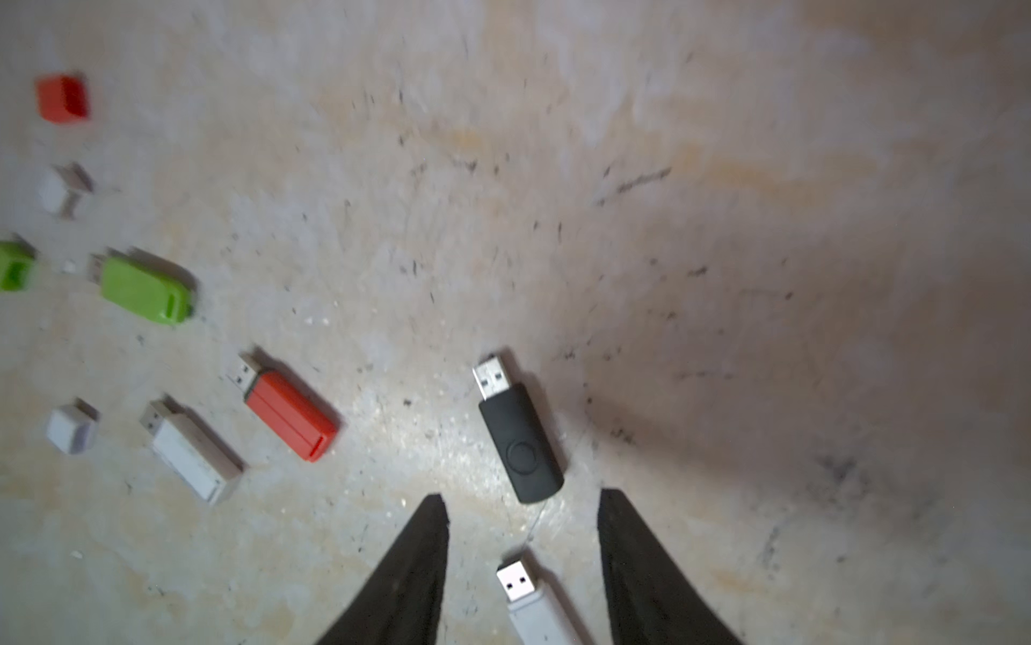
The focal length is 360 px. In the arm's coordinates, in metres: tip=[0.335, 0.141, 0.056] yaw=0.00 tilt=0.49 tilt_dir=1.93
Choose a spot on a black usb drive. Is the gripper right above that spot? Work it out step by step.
Black usb drive: pixel (506, 406)
Where the gripper would land: (539, 465)
Gap right in the image ≈ -0.012 m
Gap up in the image ≈ 0.020 m
Image right, in the arm's axes = (cos(yaw), sin(yaw)) = (cos(0.00), sin(0.00)) = (1.000, 0.000)
Image up, in the arm's axes = (-sin(yaw), cos(yaw)) = (0.000, 1.000)
Move = gap right × image right + gap up × image up = -0.012 × (1.000, 0.000) + 0.020 × (0.000, 1.000) = (-0.012, 0.020) m
New position = tip + move = (0.335, 0.141) + (-0.012, 0.020) = (0.323, 0.161) m
Distance to move = √((-0.012)² + 0.020²) = 0.023 m
Lined up (within 0.02 m)? 0.023 ≥ 0.02, so no
